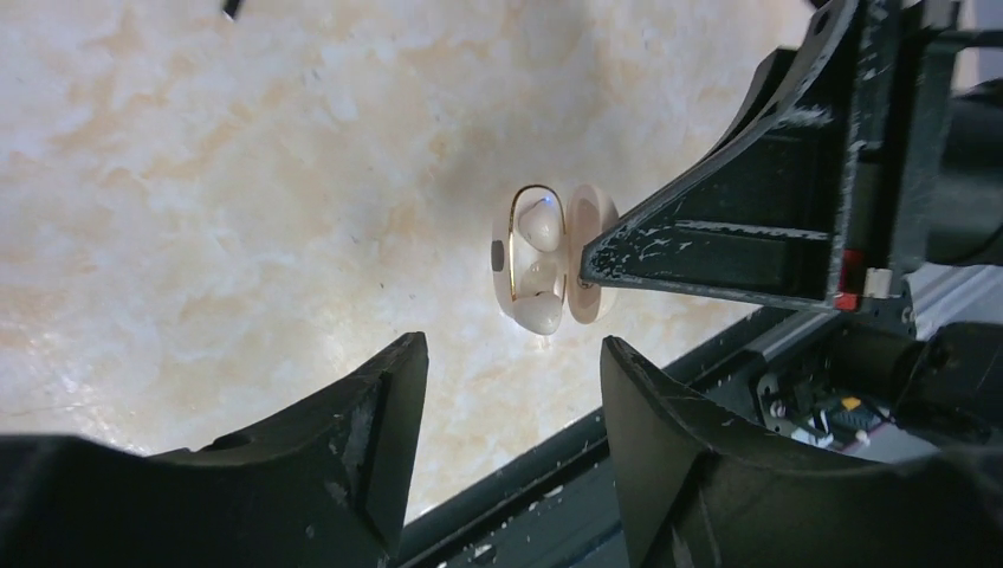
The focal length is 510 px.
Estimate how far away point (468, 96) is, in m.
0.298
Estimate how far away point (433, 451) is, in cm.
32.5
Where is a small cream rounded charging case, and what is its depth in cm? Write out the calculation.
Position in the image: (541, 236)
Edges: (554, 192), (554, 331)
Span in the image = 331 - 192 = 139 px
Actual span: about 5.3 cm
Distance from the camera = focal length * actual span / span in the image = 510 * 5.3 / 139 = 19.4 cm
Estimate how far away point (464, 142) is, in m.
0.302
